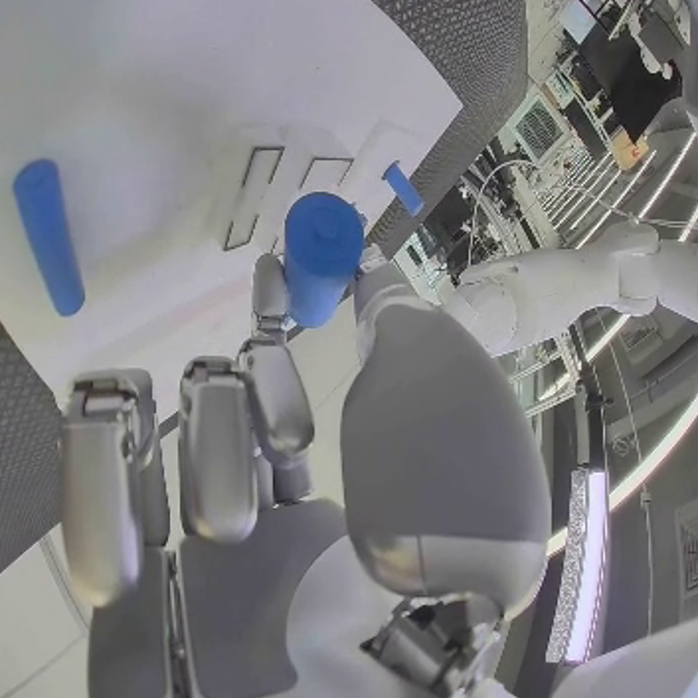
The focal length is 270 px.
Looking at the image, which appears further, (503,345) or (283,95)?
(503,345)

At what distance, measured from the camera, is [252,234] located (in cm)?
14.7

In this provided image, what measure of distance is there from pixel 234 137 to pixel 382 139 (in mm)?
137

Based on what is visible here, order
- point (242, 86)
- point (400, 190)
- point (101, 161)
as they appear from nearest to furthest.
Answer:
point (101, 161) < point (242, 86) < point (400, 190)

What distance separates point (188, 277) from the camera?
0.143 metres

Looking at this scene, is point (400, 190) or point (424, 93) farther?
point (400, 190)

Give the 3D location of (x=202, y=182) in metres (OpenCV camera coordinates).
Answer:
(-0.065, -0.061, 0.100)

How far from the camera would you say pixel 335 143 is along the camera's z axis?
143 millimetres

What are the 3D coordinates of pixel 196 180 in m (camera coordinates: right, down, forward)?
(-0.066, -0.060, 0.097)

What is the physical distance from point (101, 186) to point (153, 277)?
60mm

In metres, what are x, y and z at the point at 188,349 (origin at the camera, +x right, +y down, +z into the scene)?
(-0.142, 0.000, 0.212)

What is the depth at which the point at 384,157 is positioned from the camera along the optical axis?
0.216m

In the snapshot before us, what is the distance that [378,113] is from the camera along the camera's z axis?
0.525ft

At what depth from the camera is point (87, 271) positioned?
0.078 meters

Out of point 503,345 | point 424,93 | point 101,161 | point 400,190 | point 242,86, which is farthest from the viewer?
point 503,345

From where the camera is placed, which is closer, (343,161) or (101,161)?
(101,161)

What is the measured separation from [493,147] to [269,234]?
0.738 meters

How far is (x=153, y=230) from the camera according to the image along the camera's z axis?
96 millimetres

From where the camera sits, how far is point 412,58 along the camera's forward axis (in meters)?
0.135

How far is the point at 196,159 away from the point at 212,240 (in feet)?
0.166

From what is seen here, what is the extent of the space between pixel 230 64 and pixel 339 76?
6.3 centimetres

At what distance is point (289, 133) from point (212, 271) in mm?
87

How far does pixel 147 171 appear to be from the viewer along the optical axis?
0.073 m
